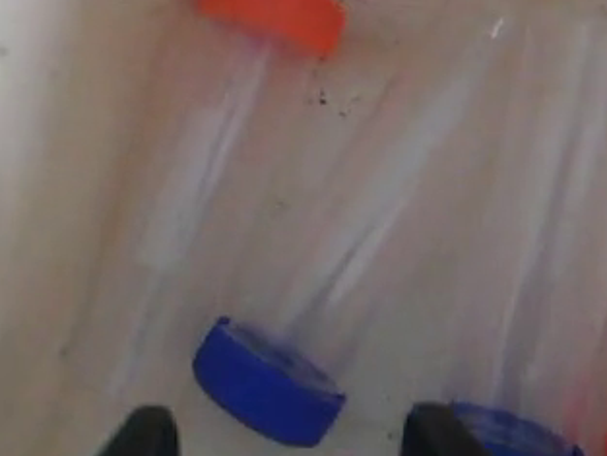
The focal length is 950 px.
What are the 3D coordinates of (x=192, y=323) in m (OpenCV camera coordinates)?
(-0.025, 0.022, 0.220)

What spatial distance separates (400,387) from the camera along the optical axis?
21.7 centimetres

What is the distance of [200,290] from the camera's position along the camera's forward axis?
0.219 metres

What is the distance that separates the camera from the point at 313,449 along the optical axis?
0.223 meters

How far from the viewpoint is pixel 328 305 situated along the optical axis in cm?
21.7

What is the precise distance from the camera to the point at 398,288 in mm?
216

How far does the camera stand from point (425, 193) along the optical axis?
21.5 cm

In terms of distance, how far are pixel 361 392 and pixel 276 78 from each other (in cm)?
7.4

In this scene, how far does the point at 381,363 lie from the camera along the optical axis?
21.7cm

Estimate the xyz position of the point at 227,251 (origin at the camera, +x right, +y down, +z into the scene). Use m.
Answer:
(-0.017, 0.005, 0.219)

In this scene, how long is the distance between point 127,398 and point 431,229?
0.079 meters

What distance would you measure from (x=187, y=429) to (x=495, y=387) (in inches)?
2.85

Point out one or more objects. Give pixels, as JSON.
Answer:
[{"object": "orange cap", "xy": [270, 2]}, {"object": "blue cap", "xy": [270, 381]}]

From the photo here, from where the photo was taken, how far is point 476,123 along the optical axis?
0.704 feet
